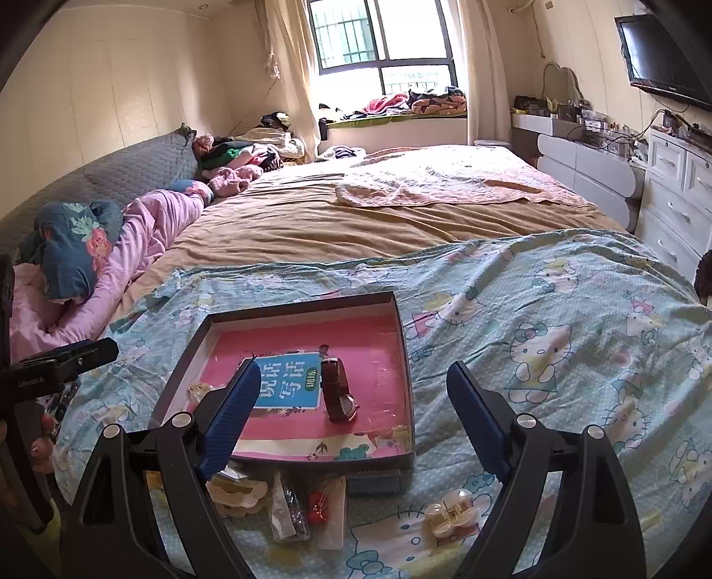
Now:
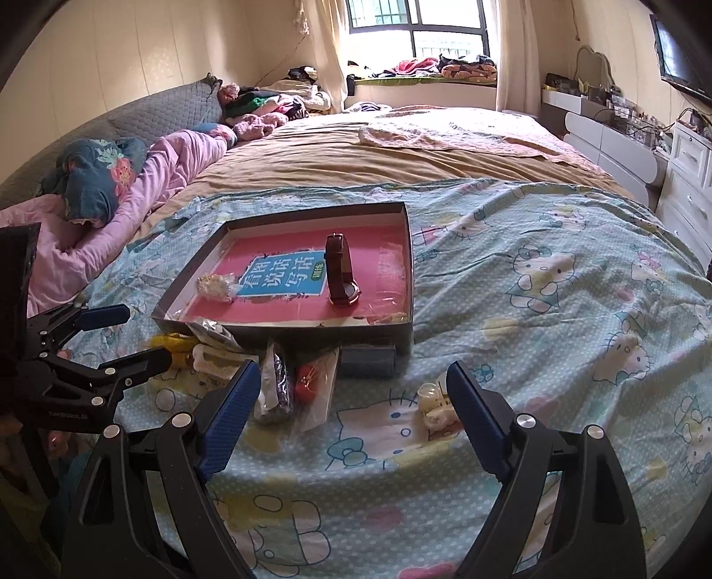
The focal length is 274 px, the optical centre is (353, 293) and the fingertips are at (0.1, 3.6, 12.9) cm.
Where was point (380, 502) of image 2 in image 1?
out of view
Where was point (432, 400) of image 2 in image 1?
[438, 515]
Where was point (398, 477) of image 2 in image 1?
out of view
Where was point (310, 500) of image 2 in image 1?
out of view
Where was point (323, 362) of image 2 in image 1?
[331, 490]
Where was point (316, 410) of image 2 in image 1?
[332, 534]
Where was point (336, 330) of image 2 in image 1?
[340, 462]
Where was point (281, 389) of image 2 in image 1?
[296, 519]
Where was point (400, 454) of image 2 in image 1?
[412, 562]
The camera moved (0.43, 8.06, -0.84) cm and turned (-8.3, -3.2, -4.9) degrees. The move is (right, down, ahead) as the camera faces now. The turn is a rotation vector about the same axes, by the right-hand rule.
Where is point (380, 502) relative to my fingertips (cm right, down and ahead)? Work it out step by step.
Match in image 1: out of view, so can't triangulate
Depth: about 14.2 cm
Right of the camera: about 1.8 cm
Down from the camera: about 13.9 cm
Offset = (right, down, depth) - fingertips = (1.8, 13.9, 14.2) - (0.1, 3.6, 12.9) = (1.7, 10.3, 1.3) cm
Between the fingers? no
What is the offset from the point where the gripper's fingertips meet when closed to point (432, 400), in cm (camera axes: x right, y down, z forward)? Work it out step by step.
Match in image 1: (438, 515)
Lens distortion: too large to triangulate
Depth: about 18.4 cm
Right of the camera: about 5.8 cm
Down from the camera: about 7.9 cm
Offset = (right, down, depth) - fingertips = (5.8, 7.9, 18.4) - (0.1, 3.6, 12.9) = (5.7, 4.3, 5.5) cm
Between the fingers? no
